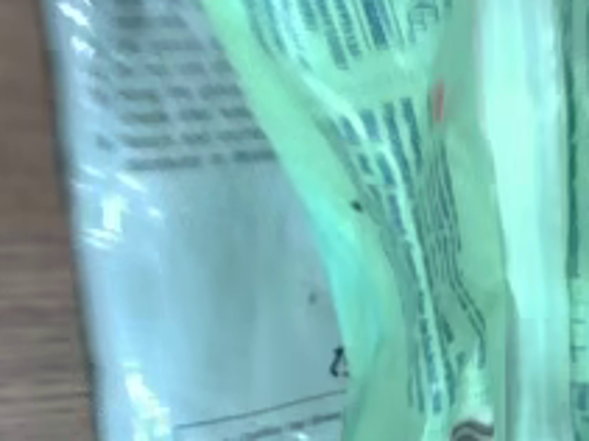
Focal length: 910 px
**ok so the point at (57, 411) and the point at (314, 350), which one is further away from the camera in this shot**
point at (57, 411)

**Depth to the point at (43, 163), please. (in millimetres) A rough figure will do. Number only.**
166

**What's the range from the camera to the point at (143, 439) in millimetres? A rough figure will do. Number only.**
153

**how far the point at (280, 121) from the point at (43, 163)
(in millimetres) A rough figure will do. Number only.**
55

